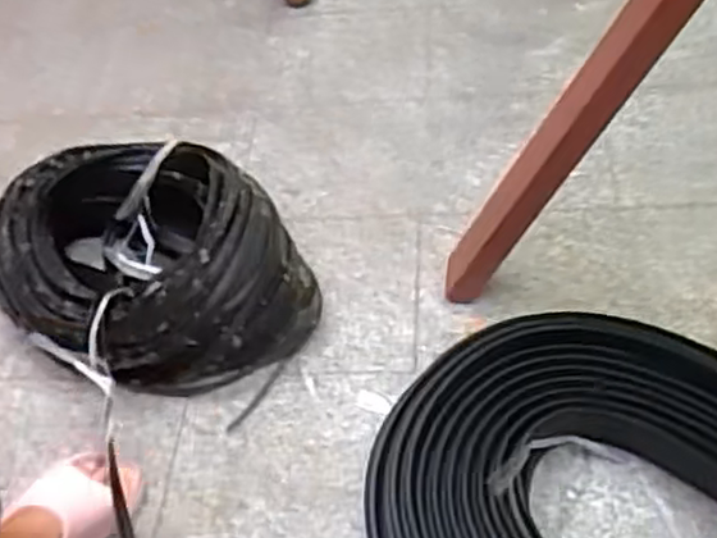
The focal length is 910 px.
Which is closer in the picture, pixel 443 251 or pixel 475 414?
pixel 475 414

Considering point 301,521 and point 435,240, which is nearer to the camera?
point 301,521

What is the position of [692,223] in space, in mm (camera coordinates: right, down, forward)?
(494, -67, 1327)

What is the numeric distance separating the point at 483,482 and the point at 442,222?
0.500 metres

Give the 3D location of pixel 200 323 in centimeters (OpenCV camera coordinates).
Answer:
(-19.3, 6.6, 111.4)

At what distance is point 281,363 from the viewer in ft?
3.939

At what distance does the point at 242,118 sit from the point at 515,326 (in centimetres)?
68.1

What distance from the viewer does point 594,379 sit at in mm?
1044

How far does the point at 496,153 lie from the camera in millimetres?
1431

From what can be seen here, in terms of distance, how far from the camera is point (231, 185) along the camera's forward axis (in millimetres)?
1203

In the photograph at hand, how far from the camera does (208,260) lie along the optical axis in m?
1.136

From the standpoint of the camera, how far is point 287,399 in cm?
116.4

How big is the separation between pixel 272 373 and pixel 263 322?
8.0 cm

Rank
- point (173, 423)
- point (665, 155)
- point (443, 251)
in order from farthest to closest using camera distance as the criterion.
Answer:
point (665, 155) > point (443, 251) > point (173, 423)

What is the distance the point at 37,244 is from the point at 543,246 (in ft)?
2.319

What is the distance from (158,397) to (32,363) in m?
0.200

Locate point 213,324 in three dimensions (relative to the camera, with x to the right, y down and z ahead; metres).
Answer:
(-0.181, 0.069, 1.134)

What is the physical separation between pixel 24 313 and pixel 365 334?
44.5 cm

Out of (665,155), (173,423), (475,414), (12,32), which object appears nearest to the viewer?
(475,414)

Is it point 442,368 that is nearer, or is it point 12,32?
point 442,368

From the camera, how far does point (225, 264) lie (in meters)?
1.147

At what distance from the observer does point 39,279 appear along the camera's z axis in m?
1.208

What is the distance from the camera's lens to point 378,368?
1185 millimetres
